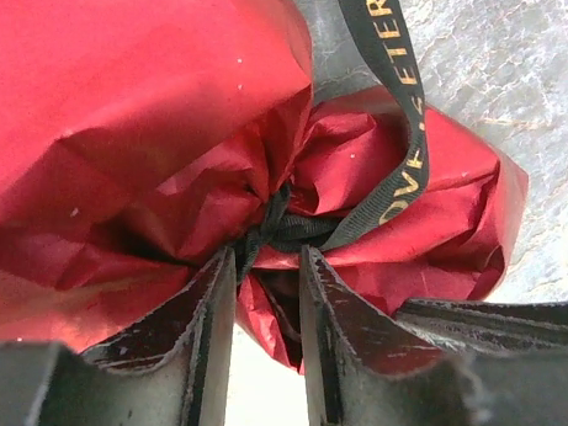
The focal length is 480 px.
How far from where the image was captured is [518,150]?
0.788 feet

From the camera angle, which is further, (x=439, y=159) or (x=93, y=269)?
(x=439, y=159)

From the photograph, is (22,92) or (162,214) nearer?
(22,92)

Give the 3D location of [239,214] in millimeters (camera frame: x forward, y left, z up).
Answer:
(135, 13, 0)

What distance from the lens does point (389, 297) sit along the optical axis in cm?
17.4

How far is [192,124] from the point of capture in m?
0.11

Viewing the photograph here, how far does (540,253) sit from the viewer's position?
0.27m

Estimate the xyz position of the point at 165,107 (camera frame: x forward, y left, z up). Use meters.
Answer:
(0.102, 0.025, 0.023)

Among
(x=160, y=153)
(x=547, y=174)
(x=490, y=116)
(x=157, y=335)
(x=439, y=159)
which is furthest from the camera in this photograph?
(x=547, y=174)

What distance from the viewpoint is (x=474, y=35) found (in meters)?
0.21

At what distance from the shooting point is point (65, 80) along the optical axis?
9.7 centimetres

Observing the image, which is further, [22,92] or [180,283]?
[180,283]

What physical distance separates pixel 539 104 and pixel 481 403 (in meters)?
0.24

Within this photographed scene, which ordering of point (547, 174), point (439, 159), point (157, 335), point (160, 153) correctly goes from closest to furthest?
point (157, 335) < point (160, 153) < point (439, 159) < point (547, 174)

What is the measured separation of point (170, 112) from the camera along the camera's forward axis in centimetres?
10.4

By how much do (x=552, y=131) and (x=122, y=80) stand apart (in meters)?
0.23

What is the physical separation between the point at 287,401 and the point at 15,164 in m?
0.17

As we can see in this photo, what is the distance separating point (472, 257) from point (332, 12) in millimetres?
103

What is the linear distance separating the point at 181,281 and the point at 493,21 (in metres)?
0.17

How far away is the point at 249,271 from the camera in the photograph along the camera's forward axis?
0.15 meters

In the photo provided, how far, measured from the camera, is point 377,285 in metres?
0.17

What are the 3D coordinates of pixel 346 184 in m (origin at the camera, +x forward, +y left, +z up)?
(0.146, -0.019, 0.009)

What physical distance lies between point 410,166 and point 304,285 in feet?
0.16
